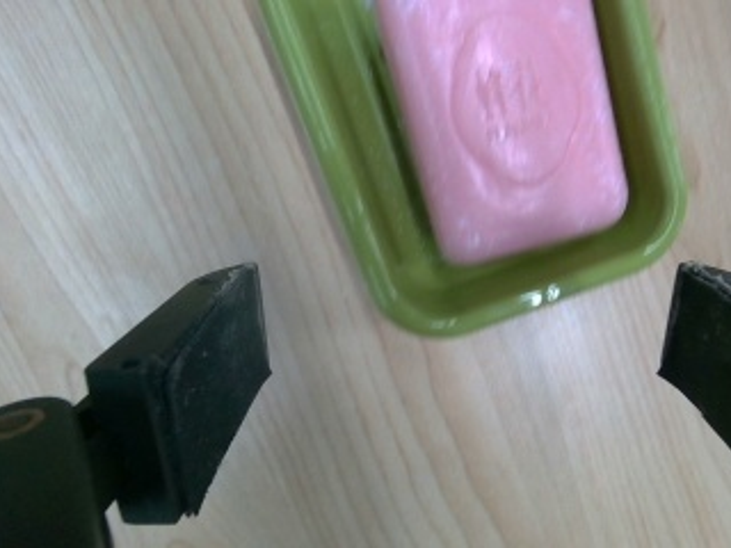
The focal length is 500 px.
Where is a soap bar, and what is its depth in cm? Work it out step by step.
Pixel: (494, 60)
Endpoints: (408, 135), (607, 95)
Span in pixels = √((607 − 408)² + (135 − 95)²) = 203 px
True span ≈ 5.3 cm
Depth = focal length × true span ÷ span in pixels = 500 × 5.3 ÷ 203 = 13.1 cm
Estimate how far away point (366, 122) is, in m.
0.139
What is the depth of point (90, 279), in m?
0.163
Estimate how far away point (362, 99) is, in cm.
14.0
